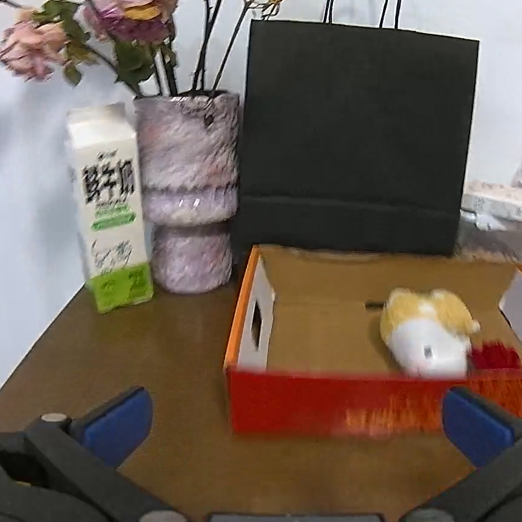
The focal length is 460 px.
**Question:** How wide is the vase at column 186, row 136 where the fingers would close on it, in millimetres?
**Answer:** around 108 millimetres

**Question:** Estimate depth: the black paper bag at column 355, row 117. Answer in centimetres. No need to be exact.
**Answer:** around 46 centimetres

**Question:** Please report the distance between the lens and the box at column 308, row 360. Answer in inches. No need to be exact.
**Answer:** around 18 inches

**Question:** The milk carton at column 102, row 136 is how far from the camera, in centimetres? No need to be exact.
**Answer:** around 43 centimetres

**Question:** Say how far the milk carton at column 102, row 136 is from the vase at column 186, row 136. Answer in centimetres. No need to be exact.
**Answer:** around 9 centimetres

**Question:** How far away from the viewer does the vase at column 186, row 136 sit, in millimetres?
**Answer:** around 458 millimetres

